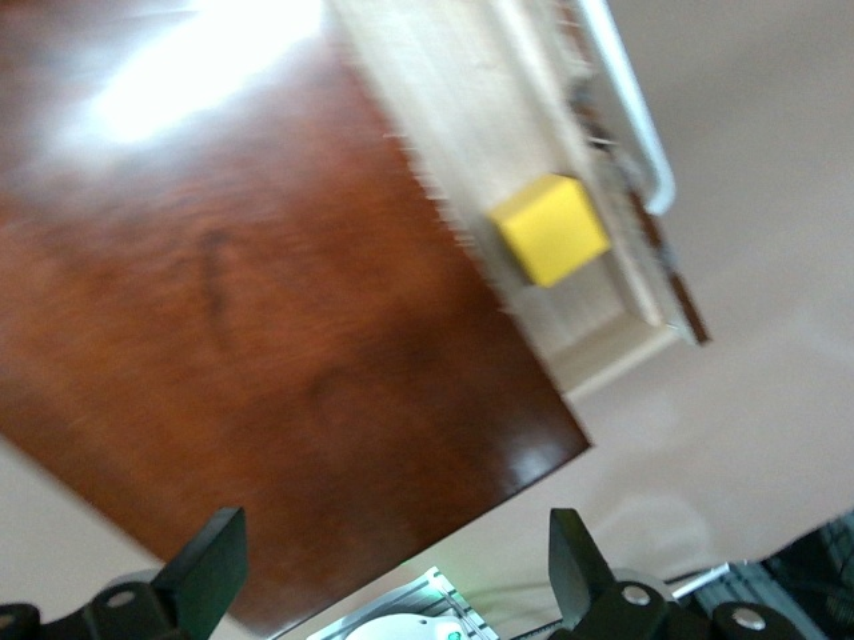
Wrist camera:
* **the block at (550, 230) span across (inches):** 2
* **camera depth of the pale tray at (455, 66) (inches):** 12
